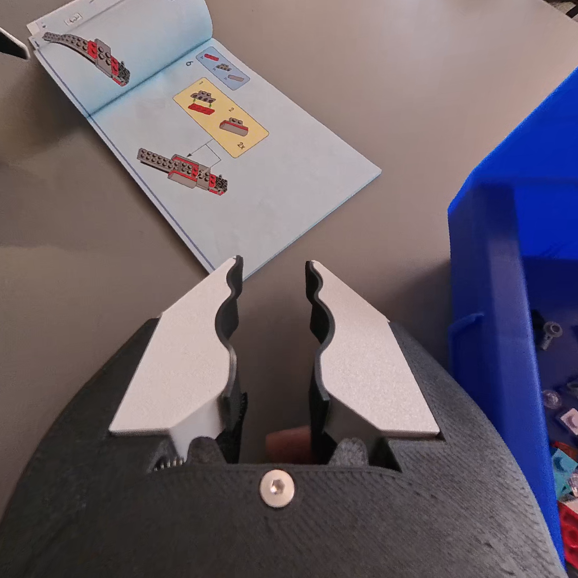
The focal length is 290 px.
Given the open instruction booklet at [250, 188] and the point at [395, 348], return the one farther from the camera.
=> The open instruction booklet at [250, 188].
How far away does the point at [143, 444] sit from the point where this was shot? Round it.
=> Approximately 6 cm.
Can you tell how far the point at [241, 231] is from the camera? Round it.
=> Approximately 18 cm.
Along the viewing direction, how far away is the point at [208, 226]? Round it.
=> Approximately 18 cm.
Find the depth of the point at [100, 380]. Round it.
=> Approximately 7 cm.
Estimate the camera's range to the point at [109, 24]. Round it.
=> Approximately 21 cm.
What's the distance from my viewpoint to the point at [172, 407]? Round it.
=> Approximately 7 cm.
